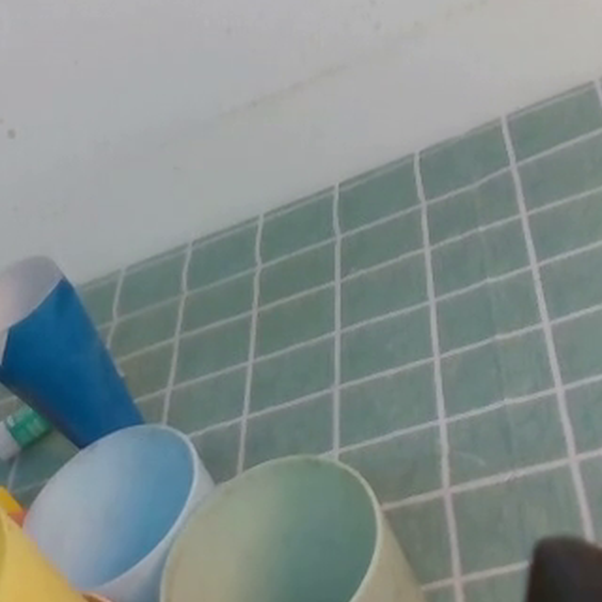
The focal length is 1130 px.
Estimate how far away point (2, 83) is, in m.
0.676
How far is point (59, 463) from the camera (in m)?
0.624
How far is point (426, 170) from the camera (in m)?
0.641
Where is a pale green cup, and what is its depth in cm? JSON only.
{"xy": [300, 593], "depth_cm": 42.3}
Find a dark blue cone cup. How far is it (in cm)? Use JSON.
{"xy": [55, 356], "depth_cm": 49.3}
